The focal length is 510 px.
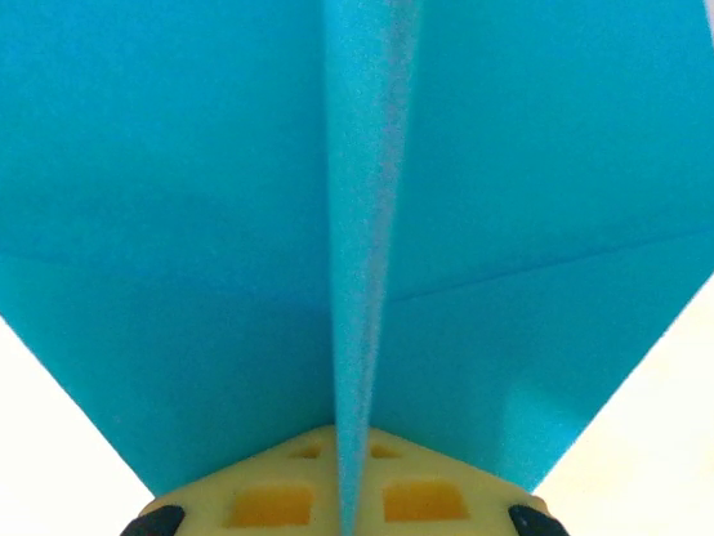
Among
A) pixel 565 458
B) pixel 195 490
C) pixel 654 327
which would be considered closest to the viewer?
pixel 195 490

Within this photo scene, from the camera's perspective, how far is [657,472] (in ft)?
0.374

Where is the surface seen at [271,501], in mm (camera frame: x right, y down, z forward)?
(-12, 33, 72)

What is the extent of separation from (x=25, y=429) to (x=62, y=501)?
20 millimetres

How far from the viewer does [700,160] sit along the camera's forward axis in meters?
0.083

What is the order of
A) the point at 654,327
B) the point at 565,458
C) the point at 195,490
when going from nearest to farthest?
the point at 195,490 → the point at 654,327 → the point at 565,458

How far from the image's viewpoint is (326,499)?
0.067 m

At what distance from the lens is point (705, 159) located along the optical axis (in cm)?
8.3

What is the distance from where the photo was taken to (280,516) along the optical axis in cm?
7.2

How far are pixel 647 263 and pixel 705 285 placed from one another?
2.2 cm

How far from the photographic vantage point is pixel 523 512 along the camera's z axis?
64 mm

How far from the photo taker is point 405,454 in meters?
0.079

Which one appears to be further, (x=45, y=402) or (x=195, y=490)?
(x=45, y=402)

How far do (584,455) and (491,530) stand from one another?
0.062m

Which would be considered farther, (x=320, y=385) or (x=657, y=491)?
(x=657, y=491)

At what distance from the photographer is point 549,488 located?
114mm

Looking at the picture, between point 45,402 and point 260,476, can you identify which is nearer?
point 260,476

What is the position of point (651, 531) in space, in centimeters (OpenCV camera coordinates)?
(6.8, 6.1, 12.0)

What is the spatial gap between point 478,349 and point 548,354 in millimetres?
13

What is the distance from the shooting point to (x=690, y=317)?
3.96 inches

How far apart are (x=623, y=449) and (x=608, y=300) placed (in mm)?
44

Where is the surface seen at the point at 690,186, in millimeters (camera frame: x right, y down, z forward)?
(54, -13, 84)
